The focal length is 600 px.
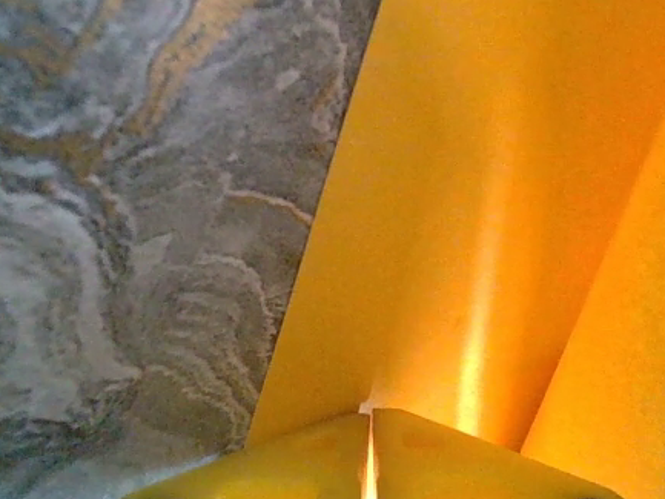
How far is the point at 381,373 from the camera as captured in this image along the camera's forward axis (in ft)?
0.286

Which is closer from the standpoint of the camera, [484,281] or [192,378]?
[192,378]

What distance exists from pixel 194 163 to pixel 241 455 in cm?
4.2

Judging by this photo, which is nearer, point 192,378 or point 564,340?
point 192,378

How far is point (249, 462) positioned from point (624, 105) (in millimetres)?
70

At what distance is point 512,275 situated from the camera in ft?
0.304

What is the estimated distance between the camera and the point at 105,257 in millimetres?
50

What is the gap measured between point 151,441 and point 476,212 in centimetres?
4.8

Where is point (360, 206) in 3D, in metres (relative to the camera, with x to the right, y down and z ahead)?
(0.003, -0.005, 0.065)

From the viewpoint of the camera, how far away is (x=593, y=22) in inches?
2.76

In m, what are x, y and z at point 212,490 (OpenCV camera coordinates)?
(-0.013, 0.026, 0.068)

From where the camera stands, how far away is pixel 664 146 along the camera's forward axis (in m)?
0.089

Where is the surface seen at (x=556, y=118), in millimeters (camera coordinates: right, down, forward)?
(29, -17, 77)

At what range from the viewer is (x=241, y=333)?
66mm

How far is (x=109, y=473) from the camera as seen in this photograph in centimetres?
6.6

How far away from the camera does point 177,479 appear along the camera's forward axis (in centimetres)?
7.0

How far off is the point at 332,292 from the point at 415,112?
0.075 ft

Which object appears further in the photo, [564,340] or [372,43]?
[564,340]

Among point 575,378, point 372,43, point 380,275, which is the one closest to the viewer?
point 372,43

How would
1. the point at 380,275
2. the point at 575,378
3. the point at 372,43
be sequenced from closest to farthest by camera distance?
the point at 372,43
the point at 380,275
the point at 575,378

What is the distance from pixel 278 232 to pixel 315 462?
31 millimetres

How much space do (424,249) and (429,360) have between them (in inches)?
0.92

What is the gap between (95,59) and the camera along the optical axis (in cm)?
4.1
